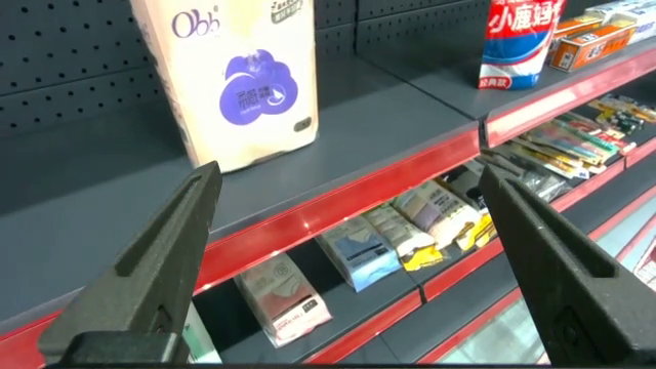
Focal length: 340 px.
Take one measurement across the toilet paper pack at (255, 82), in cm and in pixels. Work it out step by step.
True size ≈ 15.3 cm
Opposite edges: (163, 86), (315, 80)
Apparent size = sqrt((315 - 163)^2 + (86 - 80)^2) = 152 px
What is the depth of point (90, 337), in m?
0.066
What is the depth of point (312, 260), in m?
0.781
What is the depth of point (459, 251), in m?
0.799
